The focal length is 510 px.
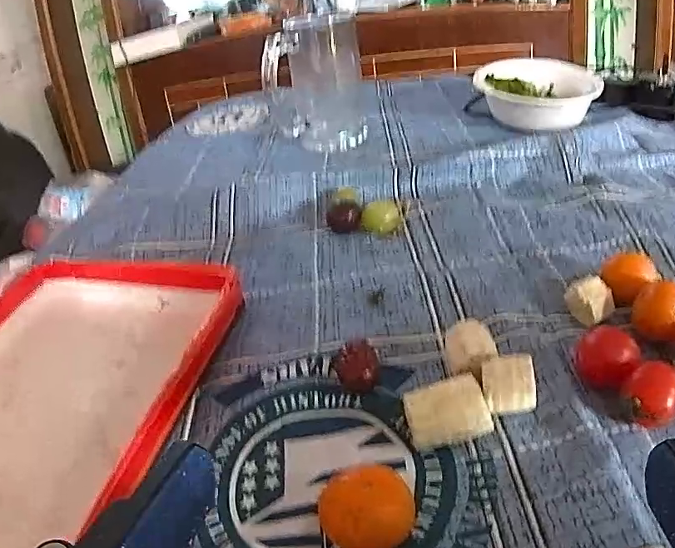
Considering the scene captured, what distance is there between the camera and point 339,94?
539mm

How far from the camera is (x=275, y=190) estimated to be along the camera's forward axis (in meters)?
0.447

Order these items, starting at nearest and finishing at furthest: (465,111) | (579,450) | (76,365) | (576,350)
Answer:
(579,450) < (576,350) < (76,365) < (465,111)

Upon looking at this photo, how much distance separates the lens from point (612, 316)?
26.7 centimetres

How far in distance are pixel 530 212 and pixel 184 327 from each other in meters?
0.268

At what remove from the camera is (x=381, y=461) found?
21.9cm

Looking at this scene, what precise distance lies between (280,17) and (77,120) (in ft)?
2.460

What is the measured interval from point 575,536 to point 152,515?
161mm

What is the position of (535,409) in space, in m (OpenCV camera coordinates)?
(0.093, 0.065, 0.226)

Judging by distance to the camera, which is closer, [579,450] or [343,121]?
[579,450]

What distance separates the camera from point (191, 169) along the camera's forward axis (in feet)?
1.898

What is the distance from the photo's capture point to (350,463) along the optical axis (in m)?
0.222

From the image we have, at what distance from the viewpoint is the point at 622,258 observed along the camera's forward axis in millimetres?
268

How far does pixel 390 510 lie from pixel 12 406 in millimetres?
253

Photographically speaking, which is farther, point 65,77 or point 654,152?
point 65,77

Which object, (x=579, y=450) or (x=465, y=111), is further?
(x=465, y=111)

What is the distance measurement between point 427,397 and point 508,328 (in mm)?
84

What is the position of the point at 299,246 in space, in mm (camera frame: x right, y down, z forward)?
(-30, -21, 393)

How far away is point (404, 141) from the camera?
1.812ft

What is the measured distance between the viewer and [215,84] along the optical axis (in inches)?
50.56

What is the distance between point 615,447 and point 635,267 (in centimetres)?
11.6

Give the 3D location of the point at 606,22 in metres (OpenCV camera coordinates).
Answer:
(0.732, -0.739, 1.191)

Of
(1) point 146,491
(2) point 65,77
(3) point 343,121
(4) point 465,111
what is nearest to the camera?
(1) point 146,491
